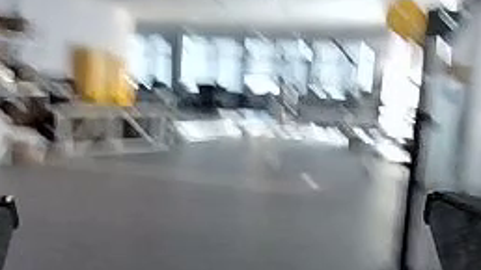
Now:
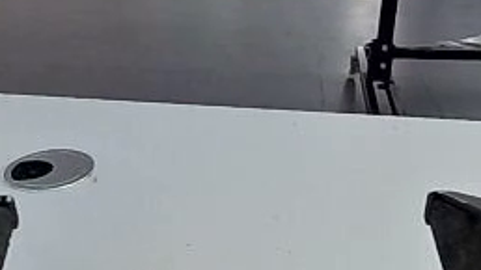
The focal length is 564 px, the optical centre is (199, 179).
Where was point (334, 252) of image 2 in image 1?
out of view
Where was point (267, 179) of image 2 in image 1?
out of view
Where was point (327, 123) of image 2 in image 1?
out of view
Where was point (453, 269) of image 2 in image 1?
on the gripper
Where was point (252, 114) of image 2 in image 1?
out of view
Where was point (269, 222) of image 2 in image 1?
out of view
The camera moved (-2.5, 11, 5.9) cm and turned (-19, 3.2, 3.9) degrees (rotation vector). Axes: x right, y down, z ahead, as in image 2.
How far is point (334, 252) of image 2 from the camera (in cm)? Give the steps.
In image 1: out of view, so can't triangulate
Depth by eye ≈ 29.6 cm
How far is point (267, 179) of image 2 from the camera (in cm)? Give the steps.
In image 1: out of view, so can't triangulate
Depth by eye ≈ 36.1 cm
